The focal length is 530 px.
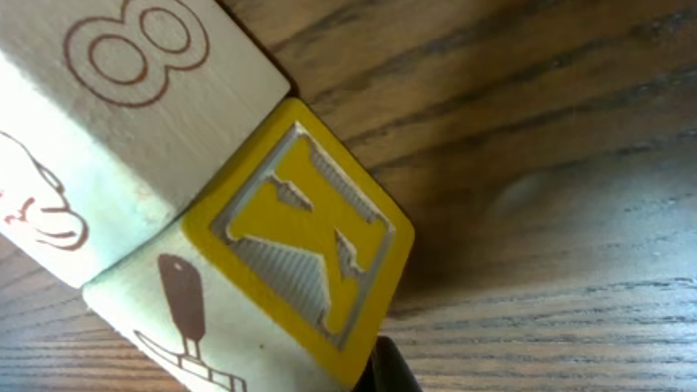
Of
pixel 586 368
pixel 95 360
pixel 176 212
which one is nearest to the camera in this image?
pixel 176 212

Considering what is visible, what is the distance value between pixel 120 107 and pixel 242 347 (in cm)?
3.3

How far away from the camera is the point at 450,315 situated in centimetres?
9.7

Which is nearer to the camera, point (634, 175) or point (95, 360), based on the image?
point (634, 175)

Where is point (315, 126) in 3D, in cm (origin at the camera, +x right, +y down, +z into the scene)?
(-0.5, -1.0, 7.6)

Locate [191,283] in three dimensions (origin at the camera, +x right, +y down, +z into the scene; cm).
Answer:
(-1.9, 1.0, 6.4)

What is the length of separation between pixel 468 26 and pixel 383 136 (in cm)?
2.1

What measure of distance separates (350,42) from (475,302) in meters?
0.05

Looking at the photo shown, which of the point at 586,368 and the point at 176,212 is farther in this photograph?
the point at 586,368

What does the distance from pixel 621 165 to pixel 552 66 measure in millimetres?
16

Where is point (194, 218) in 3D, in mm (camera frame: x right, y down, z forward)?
(-18, 3, 61)

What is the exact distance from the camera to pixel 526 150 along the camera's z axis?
0.07 m

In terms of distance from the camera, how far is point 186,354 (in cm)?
7.2

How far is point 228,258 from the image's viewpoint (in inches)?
2.46

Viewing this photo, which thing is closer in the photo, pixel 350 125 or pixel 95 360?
pixel 350 125

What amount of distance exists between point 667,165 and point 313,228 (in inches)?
1.80

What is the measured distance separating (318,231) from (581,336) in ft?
0.17

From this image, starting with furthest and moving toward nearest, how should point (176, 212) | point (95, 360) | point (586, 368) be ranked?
1. point (95, 360)
2. point (586, 368)
3. point (176, 212)

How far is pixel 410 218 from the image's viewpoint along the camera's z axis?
0.278 ft

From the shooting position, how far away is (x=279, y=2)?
6.8cm

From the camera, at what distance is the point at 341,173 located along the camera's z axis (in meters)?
0.08

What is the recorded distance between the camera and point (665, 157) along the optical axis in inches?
2.48

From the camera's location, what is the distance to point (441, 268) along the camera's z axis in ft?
0.29
